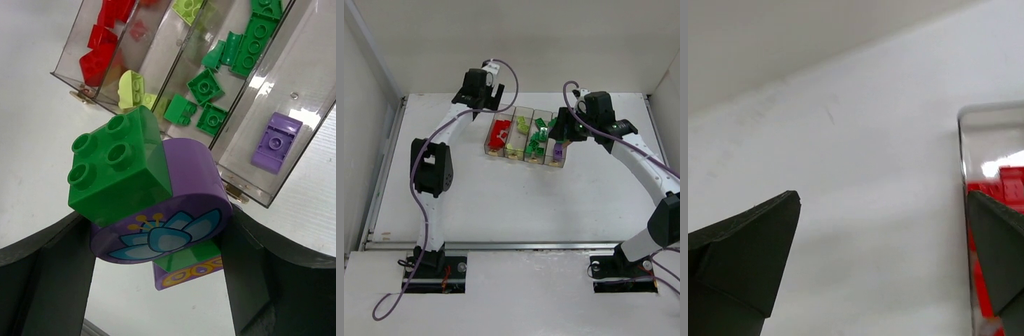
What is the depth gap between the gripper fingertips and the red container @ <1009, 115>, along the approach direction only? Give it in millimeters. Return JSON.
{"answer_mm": 131}
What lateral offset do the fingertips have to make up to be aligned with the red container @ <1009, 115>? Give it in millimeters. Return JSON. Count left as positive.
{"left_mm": -122}
